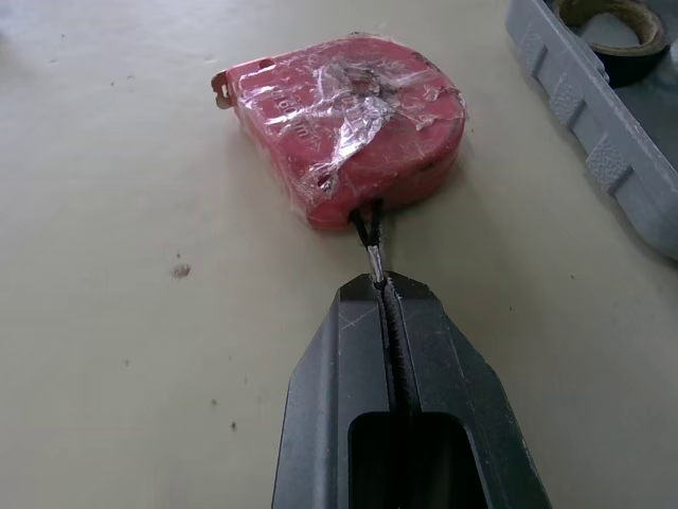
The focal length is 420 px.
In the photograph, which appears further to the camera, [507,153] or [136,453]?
[507,153]

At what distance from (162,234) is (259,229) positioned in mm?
24

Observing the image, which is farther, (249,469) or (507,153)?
(507,153)

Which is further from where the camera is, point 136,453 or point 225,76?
point 225,76

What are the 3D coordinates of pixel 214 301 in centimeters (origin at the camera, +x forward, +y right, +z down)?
(9.7, -2.8, 1.1)

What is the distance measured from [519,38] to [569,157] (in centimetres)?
5.0

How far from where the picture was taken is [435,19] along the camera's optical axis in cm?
15.5

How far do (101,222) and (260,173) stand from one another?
0.139ft

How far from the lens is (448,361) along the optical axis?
67 millimetres

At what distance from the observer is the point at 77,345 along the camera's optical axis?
90 millimetres

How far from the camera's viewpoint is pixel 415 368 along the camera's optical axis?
64 millimetres

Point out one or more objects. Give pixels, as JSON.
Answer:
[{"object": "thin black cord", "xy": [367, 234]}]

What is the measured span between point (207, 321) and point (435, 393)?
0.181 feet

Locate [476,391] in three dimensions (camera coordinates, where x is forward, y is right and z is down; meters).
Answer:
(0.063, 0.021, 0.021)

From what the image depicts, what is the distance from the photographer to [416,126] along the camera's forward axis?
4.28 inches

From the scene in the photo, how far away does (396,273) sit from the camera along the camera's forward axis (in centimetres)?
9.8

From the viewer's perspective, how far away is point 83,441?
0.08m

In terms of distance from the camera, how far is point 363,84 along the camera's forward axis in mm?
117
